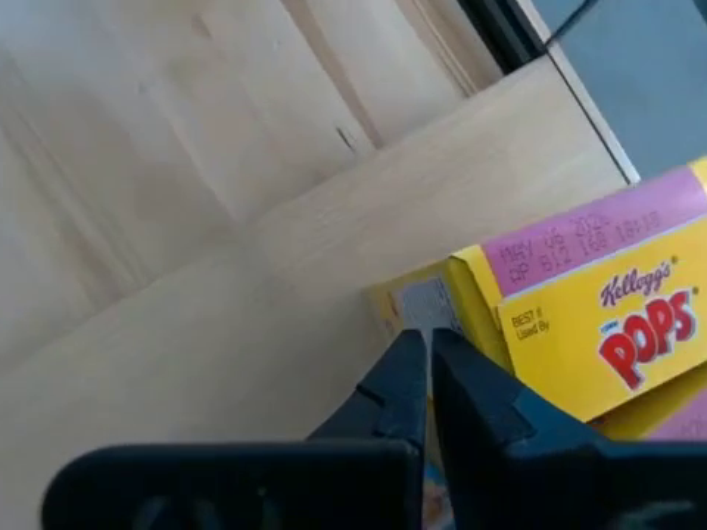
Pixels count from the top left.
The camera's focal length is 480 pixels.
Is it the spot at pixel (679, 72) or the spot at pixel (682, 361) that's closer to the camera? the spot at pixel (682, 361)
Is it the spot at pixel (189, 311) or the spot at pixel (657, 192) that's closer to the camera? the spot at pixel (657, 192)
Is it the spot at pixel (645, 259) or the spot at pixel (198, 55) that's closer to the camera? the spot at pixel (645, 259)
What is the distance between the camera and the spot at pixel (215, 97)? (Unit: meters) 0.256 m
